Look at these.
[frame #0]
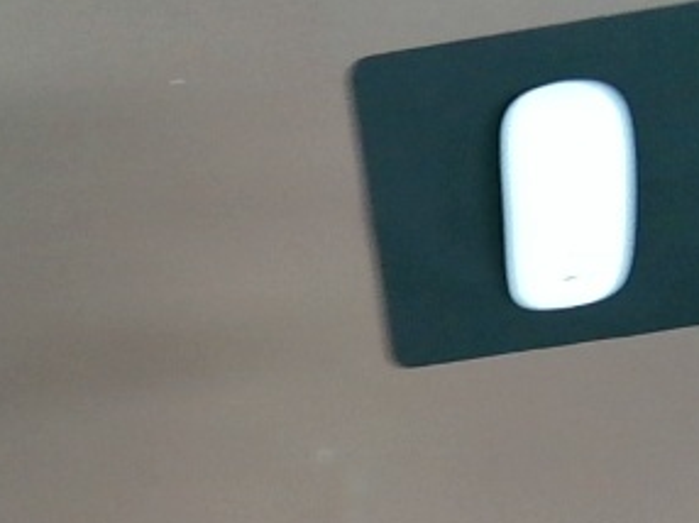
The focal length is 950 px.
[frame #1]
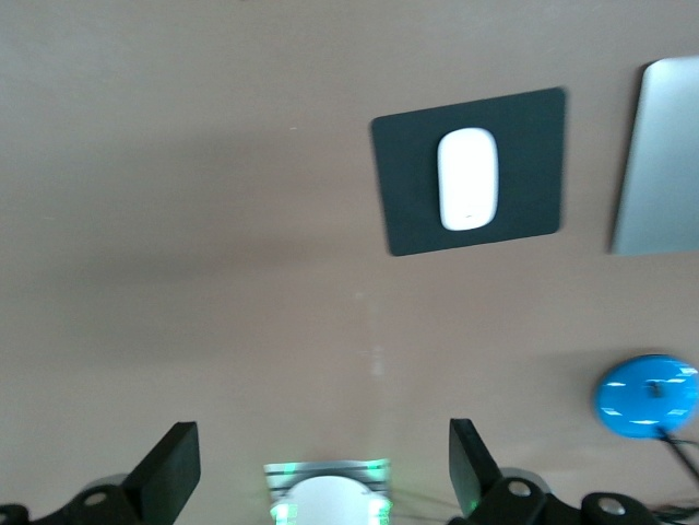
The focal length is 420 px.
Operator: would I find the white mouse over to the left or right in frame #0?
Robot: Right
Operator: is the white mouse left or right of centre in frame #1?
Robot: Right
